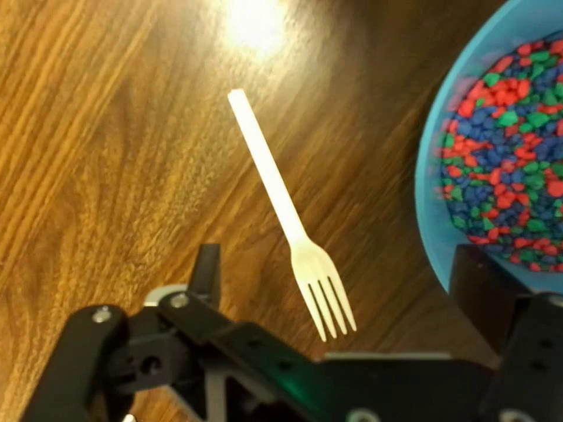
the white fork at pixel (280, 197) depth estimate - 25 centimetres
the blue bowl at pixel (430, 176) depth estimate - 21 centimetres
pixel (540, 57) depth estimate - 21 centimetres
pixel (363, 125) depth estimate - 24 centimetres
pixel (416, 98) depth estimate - 24 centimetres
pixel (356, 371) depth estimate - 9 centimetres
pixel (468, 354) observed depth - 27 centimetres
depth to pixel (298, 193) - 25 centimetres
